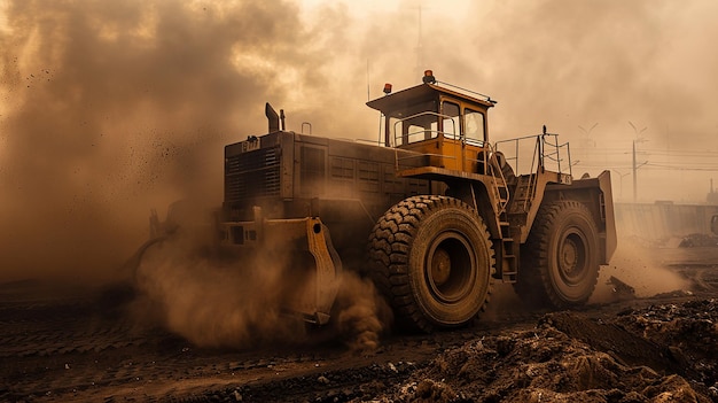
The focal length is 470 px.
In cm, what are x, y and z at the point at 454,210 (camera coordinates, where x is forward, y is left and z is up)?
(629, -129, -12)

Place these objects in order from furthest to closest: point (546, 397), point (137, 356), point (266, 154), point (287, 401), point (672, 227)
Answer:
point (672, 227), point (266, 154), point (137, 356), point (287, 401), point (546, 397)

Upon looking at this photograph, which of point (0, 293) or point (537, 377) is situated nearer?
point (537, 377)

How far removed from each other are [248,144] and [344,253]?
202cm

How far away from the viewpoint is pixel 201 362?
4.68m

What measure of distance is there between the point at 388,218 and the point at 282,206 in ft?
4.35

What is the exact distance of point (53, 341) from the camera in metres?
5.37

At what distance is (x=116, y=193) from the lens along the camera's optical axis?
8.66 meters

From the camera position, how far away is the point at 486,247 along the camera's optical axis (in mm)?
6578

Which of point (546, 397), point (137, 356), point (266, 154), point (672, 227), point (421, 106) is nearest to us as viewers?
point (546, 397)

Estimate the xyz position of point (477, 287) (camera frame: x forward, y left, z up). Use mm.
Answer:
(6355, -1611, -1167)

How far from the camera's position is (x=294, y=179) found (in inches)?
234

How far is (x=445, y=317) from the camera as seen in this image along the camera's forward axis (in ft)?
19.3

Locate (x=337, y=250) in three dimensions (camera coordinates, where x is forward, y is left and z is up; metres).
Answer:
(6.07, 0.28, -0.64)

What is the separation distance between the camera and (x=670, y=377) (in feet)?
9.39

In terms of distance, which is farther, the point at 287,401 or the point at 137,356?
the point at 137,356

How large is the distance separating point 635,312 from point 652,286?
520cm

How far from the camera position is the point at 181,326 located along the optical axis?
5707mm

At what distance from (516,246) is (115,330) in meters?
5.89

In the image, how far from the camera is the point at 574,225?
28.3 ft

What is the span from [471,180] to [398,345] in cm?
301

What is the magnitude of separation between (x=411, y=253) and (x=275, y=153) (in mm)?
2142

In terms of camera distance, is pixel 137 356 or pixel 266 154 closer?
pixel 137 356
